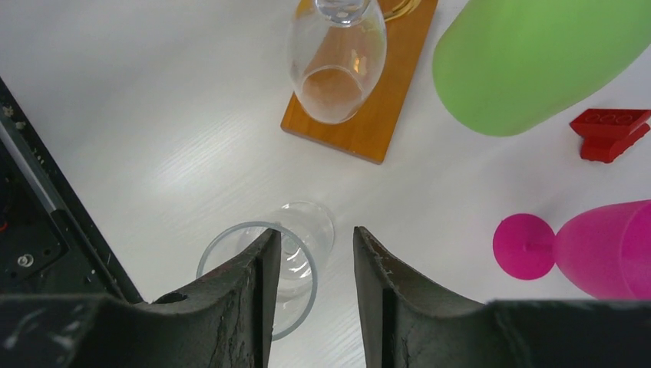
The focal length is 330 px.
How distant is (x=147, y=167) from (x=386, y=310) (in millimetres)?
374

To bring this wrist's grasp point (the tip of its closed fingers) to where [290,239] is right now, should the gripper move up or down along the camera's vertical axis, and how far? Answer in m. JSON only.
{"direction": "down", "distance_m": 0.038}

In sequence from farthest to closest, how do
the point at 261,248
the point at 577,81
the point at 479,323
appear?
the point at 577,81 > the point at 261,248 > the point at 479,323

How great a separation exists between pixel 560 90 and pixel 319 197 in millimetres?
257

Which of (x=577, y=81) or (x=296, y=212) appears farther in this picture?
(x=296, y=212)

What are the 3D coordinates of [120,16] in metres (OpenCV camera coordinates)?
(-0.247, -0.205, 0.395)

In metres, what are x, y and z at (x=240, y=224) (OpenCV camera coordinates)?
(-0.094, 0.042, 0.366)

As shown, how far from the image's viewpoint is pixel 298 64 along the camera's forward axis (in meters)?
0.179

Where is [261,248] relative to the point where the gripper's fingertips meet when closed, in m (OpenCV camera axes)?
(-0.017, 0.000, -0.039)

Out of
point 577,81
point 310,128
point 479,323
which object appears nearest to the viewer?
point 479,323

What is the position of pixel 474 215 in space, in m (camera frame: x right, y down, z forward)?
(0.170, 0.034, 0.377)

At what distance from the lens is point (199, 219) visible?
1.207 feet

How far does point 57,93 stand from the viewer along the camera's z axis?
15.06 inches

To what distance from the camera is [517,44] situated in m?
0.141

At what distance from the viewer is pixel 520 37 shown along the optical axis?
0.456 ft

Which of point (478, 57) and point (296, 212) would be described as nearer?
point (478, 57)

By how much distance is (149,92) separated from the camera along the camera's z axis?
0.384m

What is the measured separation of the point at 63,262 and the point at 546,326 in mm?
451

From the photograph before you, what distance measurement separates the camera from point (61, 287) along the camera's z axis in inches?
13.89

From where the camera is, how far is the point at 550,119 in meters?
0.393

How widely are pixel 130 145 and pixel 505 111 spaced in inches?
14.84

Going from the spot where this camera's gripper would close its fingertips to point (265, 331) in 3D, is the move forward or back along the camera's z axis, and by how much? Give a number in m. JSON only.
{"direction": "back", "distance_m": 0.045}

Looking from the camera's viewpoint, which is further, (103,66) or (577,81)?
(103,66)

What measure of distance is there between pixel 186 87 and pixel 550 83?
36.1 centimetres

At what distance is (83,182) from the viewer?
371mm

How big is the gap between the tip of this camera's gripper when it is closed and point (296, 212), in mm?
224

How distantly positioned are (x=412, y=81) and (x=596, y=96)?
8.86 inches
